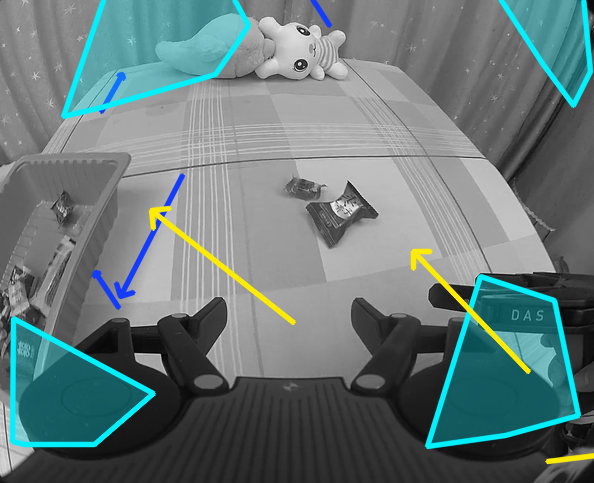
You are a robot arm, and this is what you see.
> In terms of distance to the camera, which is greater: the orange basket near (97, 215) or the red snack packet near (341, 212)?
red snack packet
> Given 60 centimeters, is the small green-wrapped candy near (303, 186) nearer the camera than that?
yes
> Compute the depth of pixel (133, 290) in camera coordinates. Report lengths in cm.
23.2
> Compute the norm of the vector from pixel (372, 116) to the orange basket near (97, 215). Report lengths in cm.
43.6
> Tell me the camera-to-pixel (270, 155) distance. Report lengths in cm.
35.2
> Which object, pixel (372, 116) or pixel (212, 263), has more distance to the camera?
pixel (372, 116)
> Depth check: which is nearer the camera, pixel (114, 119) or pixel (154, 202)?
pixel (154, 202)
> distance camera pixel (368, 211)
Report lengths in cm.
28.7
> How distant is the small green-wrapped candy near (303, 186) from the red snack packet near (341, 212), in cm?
5.9
